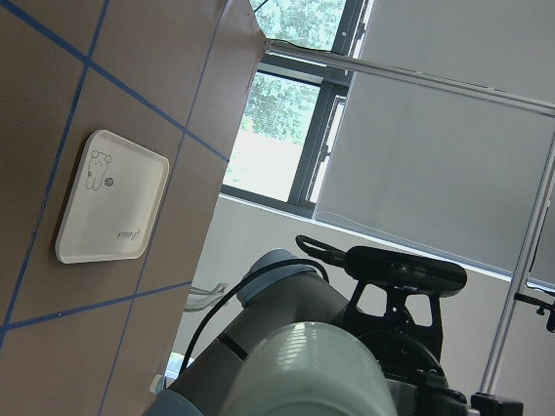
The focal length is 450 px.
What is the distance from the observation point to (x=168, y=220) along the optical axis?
1.089 metres

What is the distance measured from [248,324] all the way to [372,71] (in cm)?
111.2

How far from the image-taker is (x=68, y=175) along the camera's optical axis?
0.677 metres

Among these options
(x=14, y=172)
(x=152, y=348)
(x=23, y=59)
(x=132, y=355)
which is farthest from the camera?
(x=152, y=348)

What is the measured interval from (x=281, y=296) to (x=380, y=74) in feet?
3.547

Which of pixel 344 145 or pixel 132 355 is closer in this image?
pixel 132 355

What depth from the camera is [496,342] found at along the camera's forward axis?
53.13 inches

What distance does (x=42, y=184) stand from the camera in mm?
626

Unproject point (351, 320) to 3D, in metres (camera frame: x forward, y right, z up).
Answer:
(0.367, 0.060, -0.091)

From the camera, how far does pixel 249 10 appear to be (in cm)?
120.9

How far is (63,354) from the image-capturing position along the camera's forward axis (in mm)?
797

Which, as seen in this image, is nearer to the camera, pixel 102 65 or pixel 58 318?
pixel 102 65

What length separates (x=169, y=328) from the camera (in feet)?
4.291

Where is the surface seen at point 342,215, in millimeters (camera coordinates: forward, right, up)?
(2396, 342, -39)

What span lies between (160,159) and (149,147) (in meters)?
0.062

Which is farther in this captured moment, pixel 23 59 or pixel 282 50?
pixel 282 50

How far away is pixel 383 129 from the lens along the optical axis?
235.4 cm

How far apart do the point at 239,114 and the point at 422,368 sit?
1.164m

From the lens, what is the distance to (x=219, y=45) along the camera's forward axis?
1.082 m

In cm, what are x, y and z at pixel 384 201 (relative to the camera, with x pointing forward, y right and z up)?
(234.8, 55.2, 3.3)

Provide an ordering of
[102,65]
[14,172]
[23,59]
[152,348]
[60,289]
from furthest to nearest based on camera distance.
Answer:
[152,348], [60,289], [102,65], [14,172], [23,59]

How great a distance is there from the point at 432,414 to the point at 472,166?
7.243 feet

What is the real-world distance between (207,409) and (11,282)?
1.268 feet
